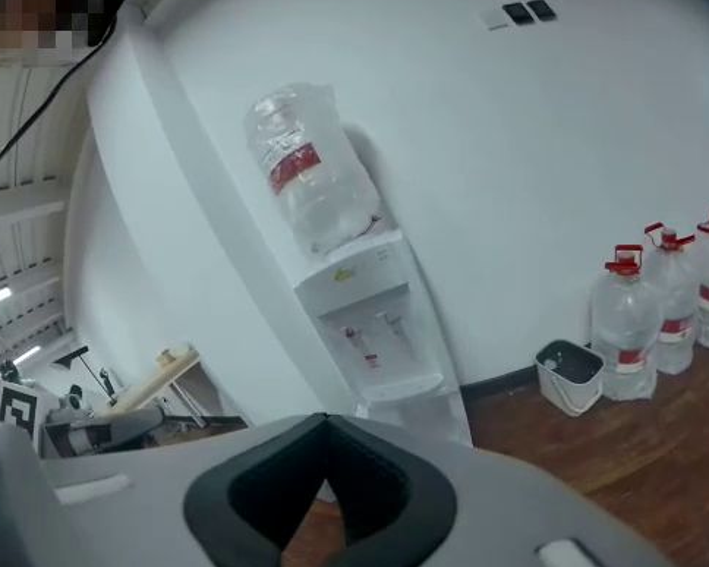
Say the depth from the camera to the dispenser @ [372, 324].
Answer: 0.569 metres, roughly.
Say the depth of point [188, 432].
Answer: 1.673 metres, roughly.
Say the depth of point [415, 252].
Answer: 0.791 metres, roughly.
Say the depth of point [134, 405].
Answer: 0.704 metres, roughly.
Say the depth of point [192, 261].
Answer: 0.720 metres, roughly.
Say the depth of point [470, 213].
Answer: 0.710 metres, roughly.
